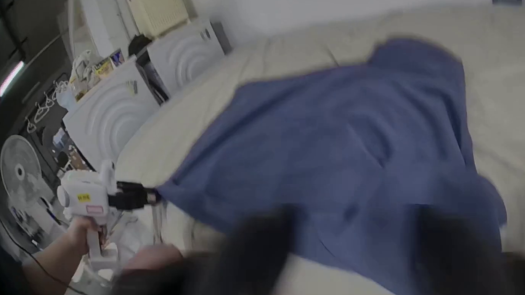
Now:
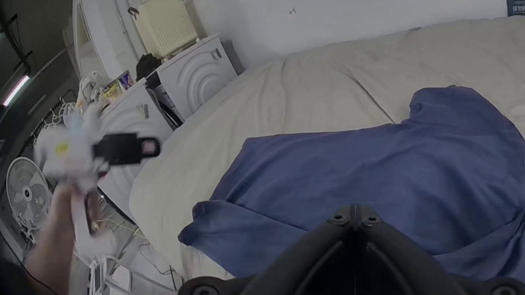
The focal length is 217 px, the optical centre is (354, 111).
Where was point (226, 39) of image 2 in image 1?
[216, 21]
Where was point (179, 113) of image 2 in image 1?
[166, 89]
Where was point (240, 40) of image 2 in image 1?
[229, 22]
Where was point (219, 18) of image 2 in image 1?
[210, 1]
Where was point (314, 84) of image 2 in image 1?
[292, 58]
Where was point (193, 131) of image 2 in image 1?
[178, 105]
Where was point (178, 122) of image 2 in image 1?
[165, 98]
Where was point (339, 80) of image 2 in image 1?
[316, 54]
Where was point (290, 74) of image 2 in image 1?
[273, 52]
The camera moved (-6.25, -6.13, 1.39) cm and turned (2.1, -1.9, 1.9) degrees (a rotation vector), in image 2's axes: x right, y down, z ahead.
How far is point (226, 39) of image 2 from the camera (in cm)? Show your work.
Same point in image 1: (216, 21)
Lens distortion: too large to triangulate
Depth by eye ≈ 145.6 cm
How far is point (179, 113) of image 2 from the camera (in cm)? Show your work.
Same point in image 1: (166, 89)
Lens distortion: too large to triangulate
Depth by eye ≈ 100.5 cm
